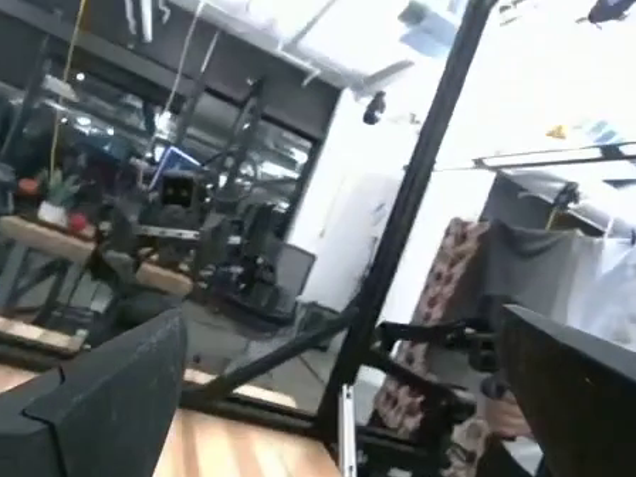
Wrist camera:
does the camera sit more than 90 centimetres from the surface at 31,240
yes

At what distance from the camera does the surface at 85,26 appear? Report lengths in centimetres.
399.5 centimetres, roughly.

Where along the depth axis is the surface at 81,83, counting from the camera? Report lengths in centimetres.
397.6 centimetres from the camera.

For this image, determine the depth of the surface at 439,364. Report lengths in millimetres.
2863 millimetres from the camera.

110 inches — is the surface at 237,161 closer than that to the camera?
no

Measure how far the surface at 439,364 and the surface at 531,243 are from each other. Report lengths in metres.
Estimated: 0.909 metres.

